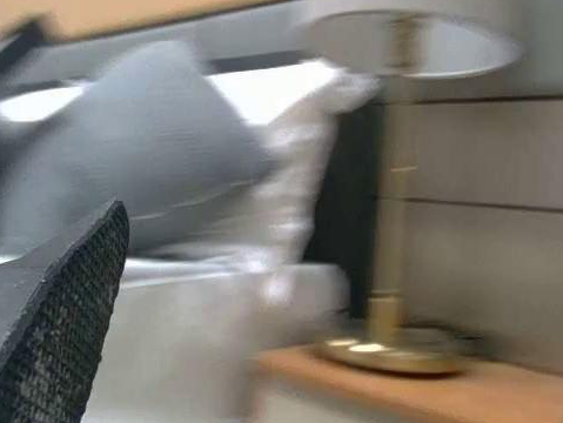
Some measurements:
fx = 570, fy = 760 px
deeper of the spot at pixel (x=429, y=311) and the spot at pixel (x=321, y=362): The spot at pixel (x=429, y=311)
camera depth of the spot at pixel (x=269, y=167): 0.782 m
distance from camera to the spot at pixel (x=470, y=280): 0.851 m
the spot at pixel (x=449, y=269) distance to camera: 0.872 m
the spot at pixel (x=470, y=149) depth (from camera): 0.863 m
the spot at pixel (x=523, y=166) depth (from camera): 0.810 m
